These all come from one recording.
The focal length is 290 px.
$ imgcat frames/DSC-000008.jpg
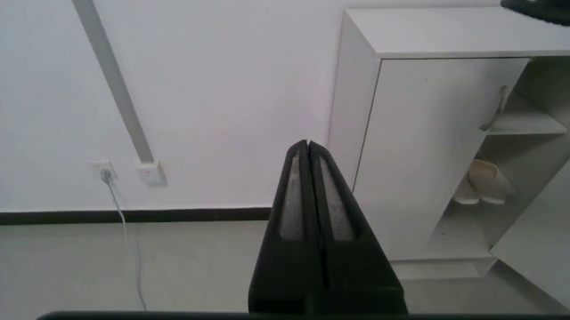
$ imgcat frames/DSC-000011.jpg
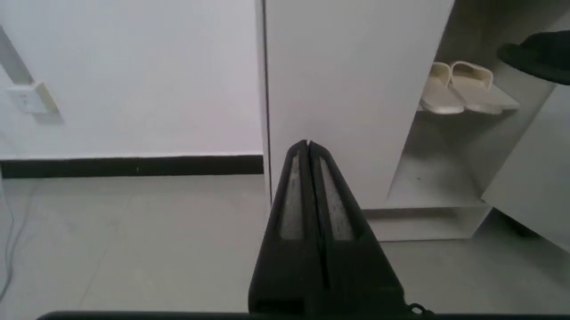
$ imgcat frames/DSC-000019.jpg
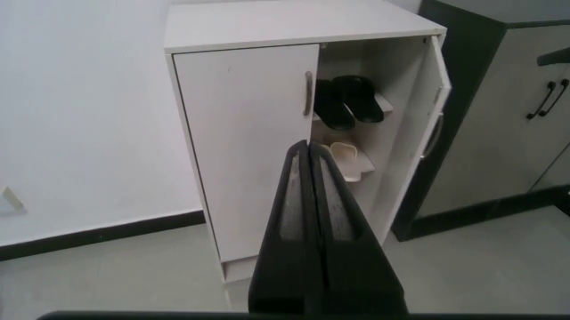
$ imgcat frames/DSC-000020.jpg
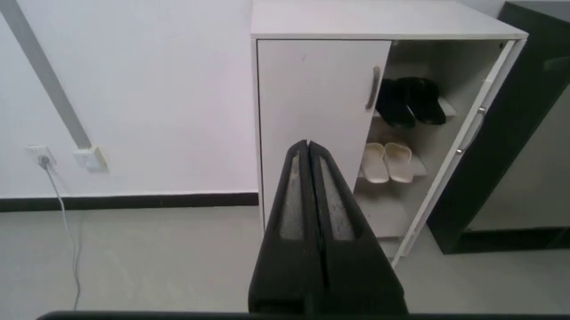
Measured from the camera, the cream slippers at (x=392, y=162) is 908 millimetres away.
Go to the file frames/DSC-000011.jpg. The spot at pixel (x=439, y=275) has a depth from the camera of 709 millimetres.
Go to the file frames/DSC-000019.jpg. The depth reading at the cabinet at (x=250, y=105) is 553 millimetres.
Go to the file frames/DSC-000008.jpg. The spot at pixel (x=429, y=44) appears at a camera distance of 481 millimetres.
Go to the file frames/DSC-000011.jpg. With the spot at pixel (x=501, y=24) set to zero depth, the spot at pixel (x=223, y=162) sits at 278 millimetres.
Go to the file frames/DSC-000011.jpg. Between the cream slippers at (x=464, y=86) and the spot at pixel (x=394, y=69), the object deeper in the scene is the cream slippers at (x=464, y=86).
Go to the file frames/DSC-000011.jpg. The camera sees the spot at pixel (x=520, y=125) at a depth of 578 millimetres.
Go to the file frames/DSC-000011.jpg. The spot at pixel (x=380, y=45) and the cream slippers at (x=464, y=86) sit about 298 millimetres from each other.
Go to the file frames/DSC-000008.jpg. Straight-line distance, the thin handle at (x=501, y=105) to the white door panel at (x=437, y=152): 137 millimetres.
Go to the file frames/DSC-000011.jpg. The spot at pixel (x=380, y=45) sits 418 millimetres from the camera.
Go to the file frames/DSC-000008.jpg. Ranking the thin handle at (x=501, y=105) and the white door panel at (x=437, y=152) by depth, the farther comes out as the white door panel.
